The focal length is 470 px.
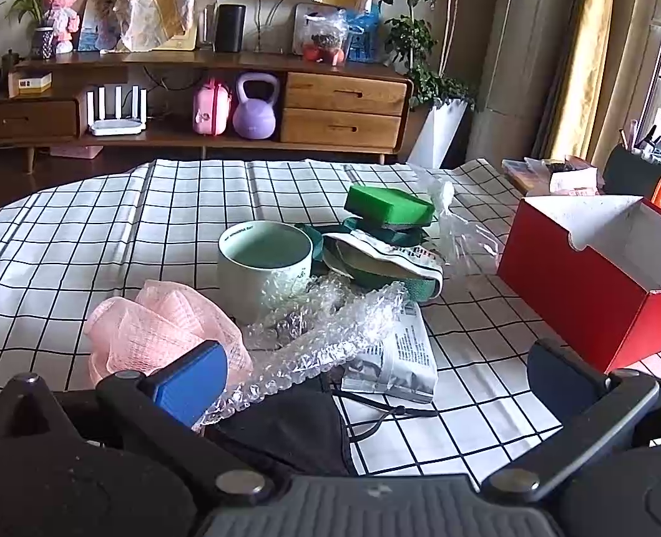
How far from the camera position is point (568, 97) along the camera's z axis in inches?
62.93

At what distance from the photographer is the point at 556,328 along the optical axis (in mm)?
465

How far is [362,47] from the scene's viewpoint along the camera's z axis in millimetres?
1912

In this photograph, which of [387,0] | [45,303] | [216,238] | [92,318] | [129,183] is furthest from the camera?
[387,0]

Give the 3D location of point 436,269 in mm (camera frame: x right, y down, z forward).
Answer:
(106, 1, 462)

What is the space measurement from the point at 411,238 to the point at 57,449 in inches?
18.19

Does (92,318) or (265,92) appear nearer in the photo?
(92,318)

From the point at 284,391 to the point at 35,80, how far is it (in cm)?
180.6

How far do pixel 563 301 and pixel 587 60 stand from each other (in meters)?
1.567

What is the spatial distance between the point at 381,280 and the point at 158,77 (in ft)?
5.904

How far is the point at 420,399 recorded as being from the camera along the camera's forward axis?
37.1cm

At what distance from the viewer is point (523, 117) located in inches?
71.58

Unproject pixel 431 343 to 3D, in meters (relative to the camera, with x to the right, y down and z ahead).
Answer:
(0.095, 0.073, 0.436)

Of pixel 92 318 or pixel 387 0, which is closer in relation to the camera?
pixel 92 318

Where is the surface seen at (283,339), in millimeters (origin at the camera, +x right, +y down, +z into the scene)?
(-38, 57, 371)

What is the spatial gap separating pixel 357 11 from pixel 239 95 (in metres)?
0.594

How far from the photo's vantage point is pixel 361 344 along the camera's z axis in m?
0.333

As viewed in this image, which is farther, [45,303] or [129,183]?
[129,183]

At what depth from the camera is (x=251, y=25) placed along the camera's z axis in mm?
1818

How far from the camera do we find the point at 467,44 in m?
1.849

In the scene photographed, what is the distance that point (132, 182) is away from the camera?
64.0cm

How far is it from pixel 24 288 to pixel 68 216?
0.155m

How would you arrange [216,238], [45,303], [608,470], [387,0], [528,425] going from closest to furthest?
[608,470]
[528,425]
[45,303]
[216,238]
[387,0]
